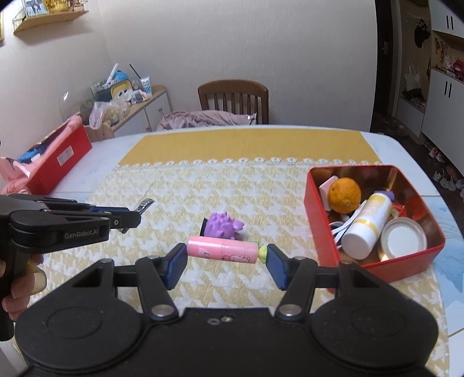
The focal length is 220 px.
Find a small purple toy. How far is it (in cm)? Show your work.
Pixel: (219, 224)
Opposite edges: (206, 223), (243, 227)
Size in pixels = sqrt((243 - 206)^2 + (227 - 223)^2) = 37 px
Physical size: about 5.1 cm
Distance from the camera = focal length * physical size / size in pixels = 220 * 5.1 / 37 = 30.3 cm
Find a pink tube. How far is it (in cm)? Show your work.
Pixel: (219, 249)
Opposite edges: (221, 260), (223, 239)
Size in pixels = sqrt((223 - 221)^2 + (260 - 239)^2) = 21 px
Physical size: about 1.4 cm
Distance from the camera = focal length * physical size / size in pixels = 220 * 1.4 / 21 = 14.7 cm
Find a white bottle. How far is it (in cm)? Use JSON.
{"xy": [361, 236], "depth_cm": 22.5}
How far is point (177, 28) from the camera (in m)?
0.916
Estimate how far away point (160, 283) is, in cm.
7.3
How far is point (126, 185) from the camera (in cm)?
46.9
